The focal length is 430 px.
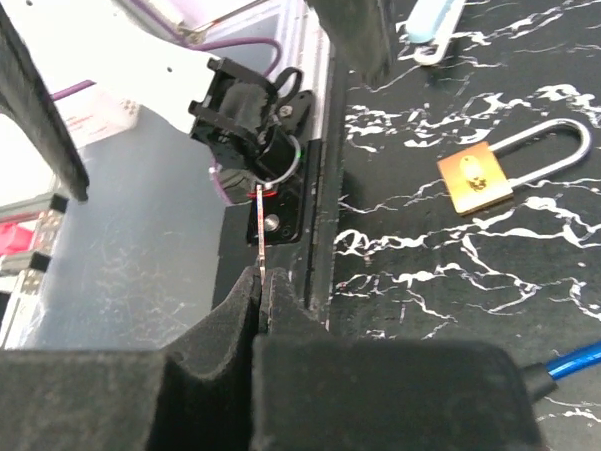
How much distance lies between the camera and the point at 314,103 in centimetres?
53.4

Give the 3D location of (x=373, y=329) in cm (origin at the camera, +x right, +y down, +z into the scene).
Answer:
(6.5, 9.3, 39.0)

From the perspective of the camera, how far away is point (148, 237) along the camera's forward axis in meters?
0.602

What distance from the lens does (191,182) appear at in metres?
0.598

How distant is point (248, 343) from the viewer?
81 mm

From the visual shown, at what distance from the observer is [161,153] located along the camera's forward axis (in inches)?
25.95

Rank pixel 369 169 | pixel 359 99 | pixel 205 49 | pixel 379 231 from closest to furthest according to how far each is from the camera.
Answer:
pixel 379 231, pixel 369 169, pixel 359 99, pixel 205 49

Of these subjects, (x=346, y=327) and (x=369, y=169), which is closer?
(x=346, y=327)

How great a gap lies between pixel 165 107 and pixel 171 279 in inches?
9.37

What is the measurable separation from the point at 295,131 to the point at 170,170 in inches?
8.41

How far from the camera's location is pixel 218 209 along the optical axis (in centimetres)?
54.9

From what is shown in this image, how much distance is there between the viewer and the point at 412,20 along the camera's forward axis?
17.05 inches

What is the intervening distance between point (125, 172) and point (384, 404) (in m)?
0.729

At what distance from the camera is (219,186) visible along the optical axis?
55.8cm

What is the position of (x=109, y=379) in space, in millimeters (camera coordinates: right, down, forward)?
(-14, 11, 31)

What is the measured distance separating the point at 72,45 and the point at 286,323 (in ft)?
1.211

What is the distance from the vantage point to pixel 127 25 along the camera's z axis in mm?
376

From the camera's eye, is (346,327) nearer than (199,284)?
Yes

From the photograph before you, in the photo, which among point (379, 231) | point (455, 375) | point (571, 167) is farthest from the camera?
point (379, 231)

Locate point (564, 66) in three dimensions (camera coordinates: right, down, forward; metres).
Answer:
(0.234, -0.141, 0.389)

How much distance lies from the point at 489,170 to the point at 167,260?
15.59 inches

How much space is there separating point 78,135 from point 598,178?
77.7 centimetres

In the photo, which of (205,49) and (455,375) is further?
(205,49)
